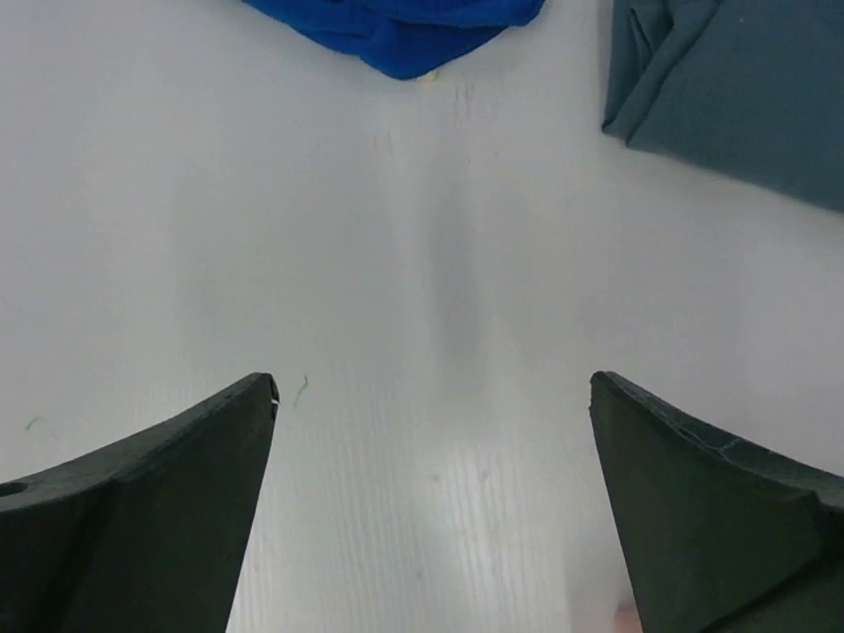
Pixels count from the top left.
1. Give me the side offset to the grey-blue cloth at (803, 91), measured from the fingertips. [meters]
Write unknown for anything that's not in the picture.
right by 0.179
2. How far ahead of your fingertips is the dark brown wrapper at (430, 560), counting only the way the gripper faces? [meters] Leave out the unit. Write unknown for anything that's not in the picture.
unknown
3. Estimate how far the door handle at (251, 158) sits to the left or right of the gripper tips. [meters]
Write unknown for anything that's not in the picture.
unknown
